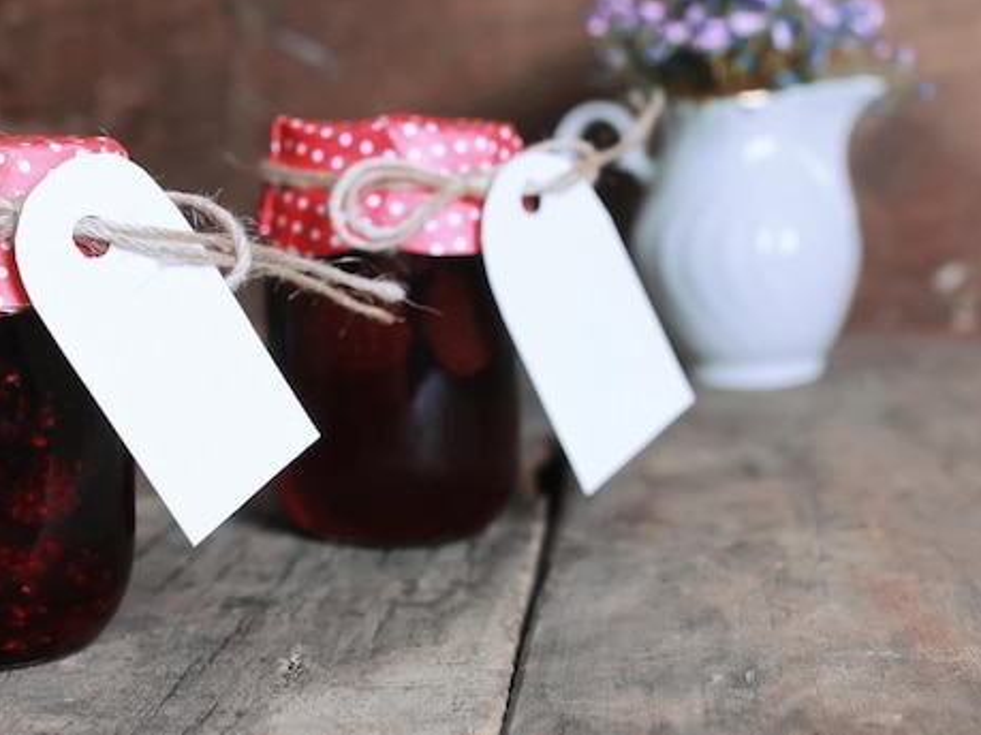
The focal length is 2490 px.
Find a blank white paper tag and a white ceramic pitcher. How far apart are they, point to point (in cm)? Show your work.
Blank white paper tag: at (157, 345), depth ≈ 52.7 cm
White ceramic pitcher: at (746, 227), depth ≈ 84.4 cm
Offset across the image ≈ 17.3 cm
Depth offset = 84.4 - 52.7 = 31.7 cm
Straight-line distance = √(offset across the image² + depth offset²) = √(17.3² + 31.7²) = 36.1 cm
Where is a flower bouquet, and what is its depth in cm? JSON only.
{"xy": [749, 7], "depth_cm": 83.8}
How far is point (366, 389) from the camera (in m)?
0.619
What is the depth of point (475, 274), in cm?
62.1
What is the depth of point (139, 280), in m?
0.528
